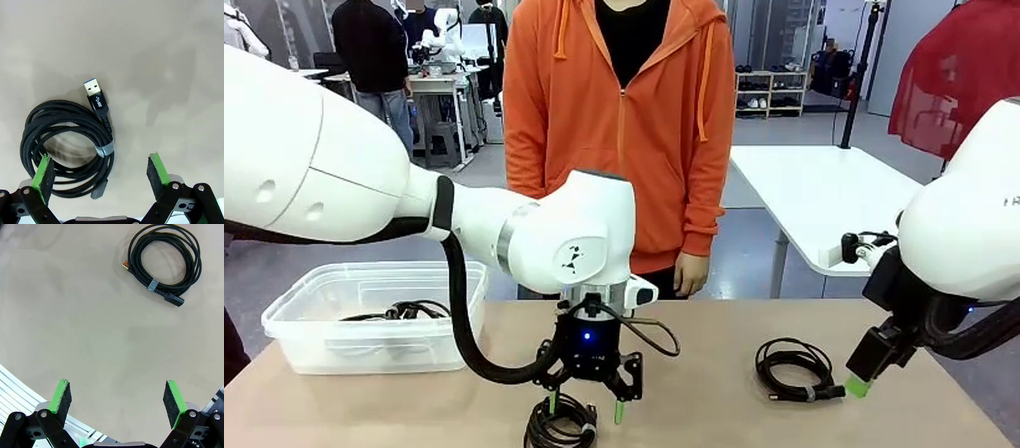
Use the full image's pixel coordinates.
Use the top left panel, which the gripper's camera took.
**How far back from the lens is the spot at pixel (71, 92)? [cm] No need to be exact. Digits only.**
16

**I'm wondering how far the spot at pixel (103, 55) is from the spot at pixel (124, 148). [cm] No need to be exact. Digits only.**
10

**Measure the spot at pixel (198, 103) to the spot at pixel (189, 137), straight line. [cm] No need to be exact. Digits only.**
4

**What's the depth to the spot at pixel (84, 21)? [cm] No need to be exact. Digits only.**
13

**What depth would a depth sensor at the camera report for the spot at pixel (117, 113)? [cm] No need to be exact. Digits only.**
17

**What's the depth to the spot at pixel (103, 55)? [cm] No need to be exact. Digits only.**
14

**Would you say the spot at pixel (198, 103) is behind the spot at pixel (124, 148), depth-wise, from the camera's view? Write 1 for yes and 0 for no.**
0

